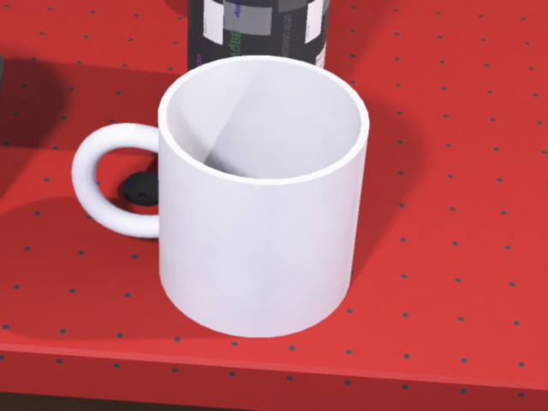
how far away is the mug @ <242, 225> from the camera in this shot
a: 0.33 m b: 0.52 m
b
How far does the key @ <143, 187> lie from the point of view of this shot?
a: 0.42 m b: 0.63 m
b
Is the point at <33, 22> nearer the camera than the point at <259, 188> is?
a: Yes b: No
b
depth of the point at <122, 207>
a: 1.18 m b: 0.33 m c: 0.62 m
c
How far do you reckon the point at <168, 104> is from the point at <259, 188>?
a: 0.21 m b: 0.03 m c: 0.11 m d: 0.06 m
d
does the point at <198, 237> sit further than 0.4 m away from the lens
a: Yes b: No
a
I want to know how far the point at <122, 207> is from the mug @ <242, 225>.
a: 0.05 m b: 0.11 m
b
